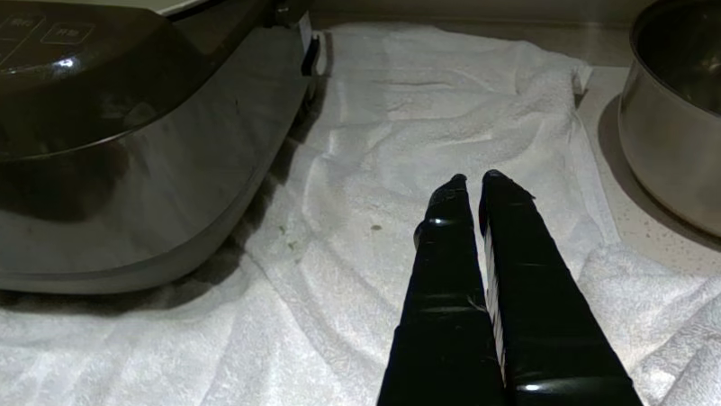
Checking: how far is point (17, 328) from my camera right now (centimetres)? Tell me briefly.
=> The estimated depth of point (17, 328) from the camera is 42.6 centimetres.
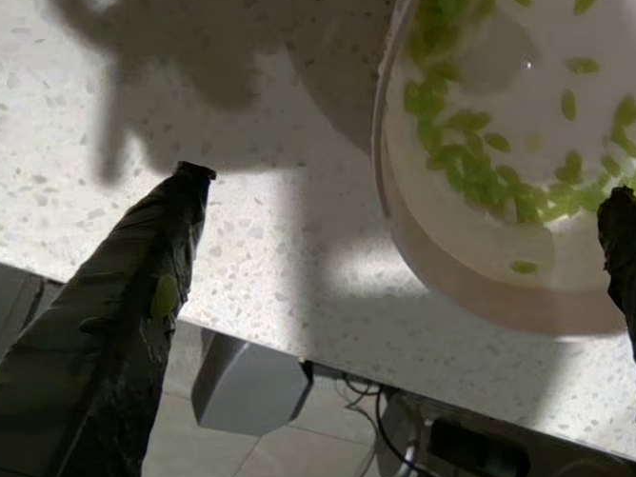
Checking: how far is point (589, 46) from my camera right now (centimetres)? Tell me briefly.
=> The estimated depth of point (589, 46) from the camera is 15.8 centimetres.
